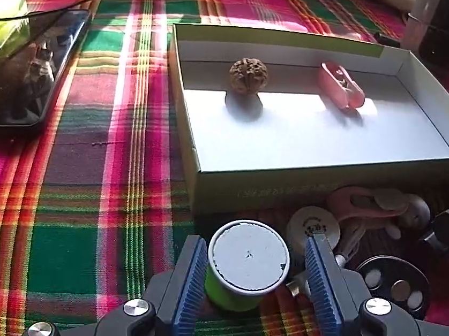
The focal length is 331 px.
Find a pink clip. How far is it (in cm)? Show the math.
Pixel: (342, 85)
Endpoints: (321, 65), (358, 109)
Size in pixels = √((358 - 321)² + (109 - 65)²) = 57 px
Physical size ≈ 4.8 cm
Distance = focal length · physical size / size in pixels = 331 · 4.8 / 57 = 27.9 cm
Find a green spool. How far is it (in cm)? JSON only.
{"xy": [248, 269], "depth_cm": 12.6}
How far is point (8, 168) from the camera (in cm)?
15.8
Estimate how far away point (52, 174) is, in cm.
16.4
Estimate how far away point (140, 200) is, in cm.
16.9
